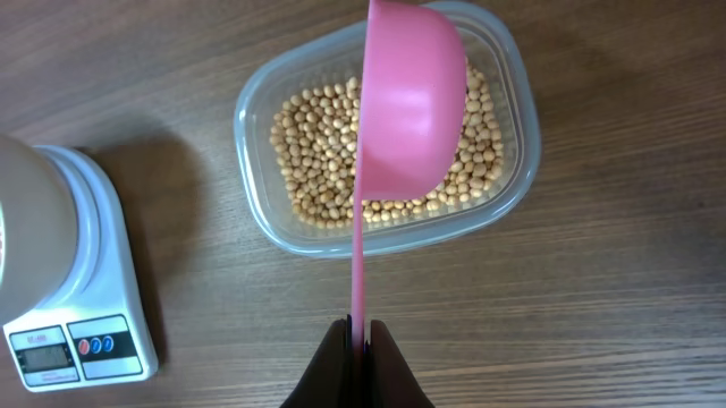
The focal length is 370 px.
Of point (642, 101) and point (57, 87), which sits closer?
point (642, 101)

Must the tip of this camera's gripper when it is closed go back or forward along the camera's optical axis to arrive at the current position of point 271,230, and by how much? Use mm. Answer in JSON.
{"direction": "forward", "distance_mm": 115}

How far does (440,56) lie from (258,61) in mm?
214

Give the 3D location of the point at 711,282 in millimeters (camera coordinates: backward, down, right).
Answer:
(-218, 48, 211)

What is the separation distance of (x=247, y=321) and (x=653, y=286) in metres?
0.29

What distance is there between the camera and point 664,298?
0.737ft

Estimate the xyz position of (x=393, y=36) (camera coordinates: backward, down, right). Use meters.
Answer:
(-0.117, -0.053, 0.011)

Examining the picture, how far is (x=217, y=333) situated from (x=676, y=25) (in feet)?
1.27

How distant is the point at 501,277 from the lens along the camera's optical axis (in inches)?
9.80

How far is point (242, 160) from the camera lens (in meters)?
0.21

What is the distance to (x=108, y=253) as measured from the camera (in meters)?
0.31

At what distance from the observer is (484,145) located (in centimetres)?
21.5

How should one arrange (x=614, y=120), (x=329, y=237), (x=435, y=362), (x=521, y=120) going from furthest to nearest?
(x=435, y=362) > (x=614, y=120) > (x=329, y=237) > (x=521, y=120)

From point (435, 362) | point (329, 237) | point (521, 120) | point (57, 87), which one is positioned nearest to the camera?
point (521, 120)

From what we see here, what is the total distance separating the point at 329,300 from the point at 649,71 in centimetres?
26.0

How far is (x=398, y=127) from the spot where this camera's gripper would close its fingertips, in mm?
61

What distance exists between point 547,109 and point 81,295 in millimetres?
395

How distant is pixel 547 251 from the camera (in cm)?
24.1

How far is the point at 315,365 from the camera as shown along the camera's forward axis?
68 millimetres

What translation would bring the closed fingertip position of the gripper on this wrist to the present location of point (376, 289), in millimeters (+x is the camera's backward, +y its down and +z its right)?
(-177, 29, 12)

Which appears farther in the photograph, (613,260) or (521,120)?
(613,260)

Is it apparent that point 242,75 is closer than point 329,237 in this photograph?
No

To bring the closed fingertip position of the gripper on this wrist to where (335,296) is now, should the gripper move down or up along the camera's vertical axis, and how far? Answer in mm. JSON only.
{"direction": "down", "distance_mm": 36}

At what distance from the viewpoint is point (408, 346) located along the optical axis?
26.6cm

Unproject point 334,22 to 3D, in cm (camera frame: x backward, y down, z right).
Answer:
(-27.4, -13.6, -1.9)

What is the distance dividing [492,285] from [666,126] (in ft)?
0.47

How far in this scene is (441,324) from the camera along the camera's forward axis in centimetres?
26.0
